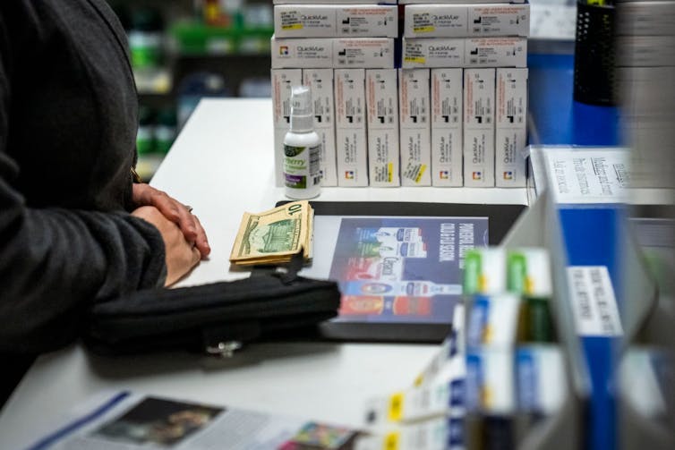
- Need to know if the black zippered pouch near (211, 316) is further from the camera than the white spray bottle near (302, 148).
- No
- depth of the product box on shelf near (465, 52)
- ~1.65 m
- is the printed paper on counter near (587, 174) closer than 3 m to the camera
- Yes
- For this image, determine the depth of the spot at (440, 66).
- ~1.66 m
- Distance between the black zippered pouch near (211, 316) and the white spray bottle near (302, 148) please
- ~0.35 m
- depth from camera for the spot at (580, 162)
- ~1.67 m
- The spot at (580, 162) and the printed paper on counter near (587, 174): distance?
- ~0.04 m
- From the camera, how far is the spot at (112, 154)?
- ~1.36 m
